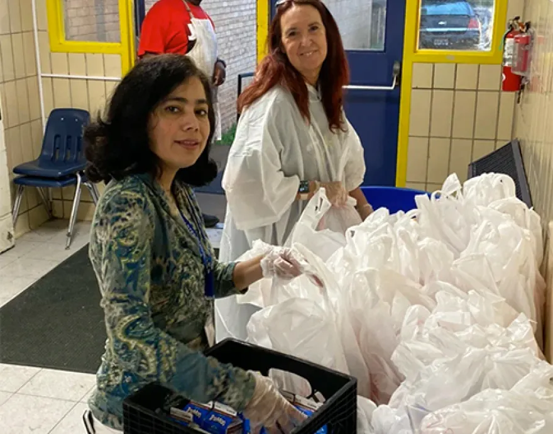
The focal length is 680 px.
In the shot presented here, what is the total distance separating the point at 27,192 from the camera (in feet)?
15.6

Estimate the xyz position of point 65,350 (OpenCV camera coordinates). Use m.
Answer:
(-0.98, 0.62, 3.16)

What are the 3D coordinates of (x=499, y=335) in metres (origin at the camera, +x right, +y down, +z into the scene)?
(0.34, 0.18, 1.04)

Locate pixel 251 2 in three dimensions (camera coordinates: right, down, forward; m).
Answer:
(-0.27, -2.35, 7.47)

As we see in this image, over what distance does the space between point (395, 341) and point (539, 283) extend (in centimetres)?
37

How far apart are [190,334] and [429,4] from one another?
127 inches

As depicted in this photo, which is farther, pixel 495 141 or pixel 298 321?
pixel 495 141

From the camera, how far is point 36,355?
312 centimetres

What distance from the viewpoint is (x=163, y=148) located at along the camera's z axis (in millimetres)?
1274

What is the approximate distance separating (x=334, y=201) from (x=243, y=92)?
0.53 metres

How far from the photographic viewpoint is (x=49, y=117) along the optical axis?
4.64 m

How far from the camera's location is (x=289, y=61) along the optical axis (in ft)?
7.56

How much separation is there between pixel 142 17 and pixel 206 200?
154 cm

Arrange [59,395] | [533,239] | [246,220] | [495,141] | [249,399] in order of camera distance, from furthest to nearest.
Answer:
[495,141]
[59,395]
[246,220]
[533,239]
[249,399]

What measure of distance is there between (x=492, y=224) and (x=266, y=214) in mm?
967

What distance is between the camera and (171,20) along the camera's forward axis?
13.8ft

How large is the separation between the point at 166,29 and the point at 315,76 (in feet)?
6.88

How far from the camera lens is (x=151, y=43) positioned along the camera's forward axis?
418 cm

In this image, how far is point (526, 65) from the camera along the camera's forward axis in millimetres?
2383

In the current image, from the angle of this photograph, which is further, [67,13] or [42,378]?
[67,13]

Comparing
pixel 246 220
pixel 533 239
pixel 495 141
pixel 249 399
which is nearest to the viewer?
pixel 249 399

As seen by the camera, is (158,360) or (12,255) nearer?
(158,360)

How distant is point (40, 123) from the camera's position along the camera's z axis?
479 centimetres
